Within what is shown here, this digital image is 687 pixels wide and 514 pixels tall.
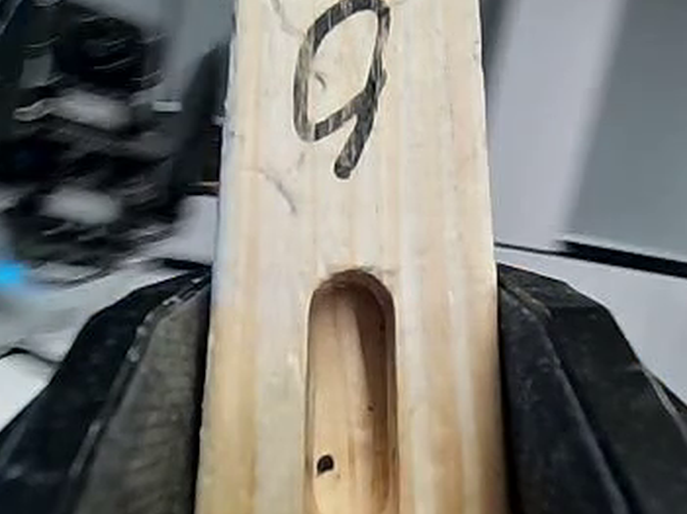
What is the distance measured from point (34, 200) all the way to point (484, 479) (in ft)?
0.774

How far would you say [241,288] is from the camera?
0.077 metres

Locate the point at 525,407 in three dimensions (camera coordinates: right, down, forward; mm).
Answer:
(21, 18, 69)

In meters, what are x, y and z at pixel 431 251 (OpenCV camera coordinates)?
(0.012, -0.001, 0.081)

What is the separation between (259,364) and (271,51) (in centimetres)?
4.6

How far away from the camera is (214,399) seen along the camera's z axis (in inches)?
2.87

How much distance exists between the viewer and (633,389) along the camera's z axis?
60mm

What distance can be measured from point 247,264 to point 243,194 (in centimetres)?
1.0

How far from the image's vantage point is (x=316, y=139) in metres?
0.086

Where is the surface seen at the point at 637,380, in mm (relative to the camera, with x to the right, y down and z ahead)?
(31, 13, 62)

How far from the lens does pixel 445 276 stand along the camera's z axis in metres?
0.080

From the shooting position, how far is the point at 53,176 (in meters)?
0.242

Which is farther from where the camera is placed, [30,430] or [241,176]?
[241,176]

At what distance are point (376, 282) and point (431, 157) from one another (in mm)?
21

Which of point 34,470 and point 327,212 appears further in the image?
point 327,212

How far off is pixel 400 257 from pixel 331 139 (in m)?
0.020

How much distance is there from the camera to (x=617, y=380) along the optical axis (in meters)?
0.061

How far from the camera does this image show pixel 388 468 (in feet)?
0.247

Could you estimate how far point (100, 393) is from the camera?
0.060m

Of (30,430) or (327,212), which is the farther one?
(327,212)
